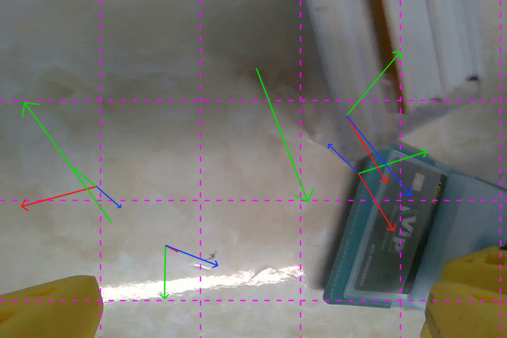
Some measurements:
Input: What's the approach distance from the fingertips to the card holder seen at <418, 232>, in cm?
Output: 10.9cm.
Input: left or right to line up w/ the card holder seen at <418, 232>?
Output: Right.
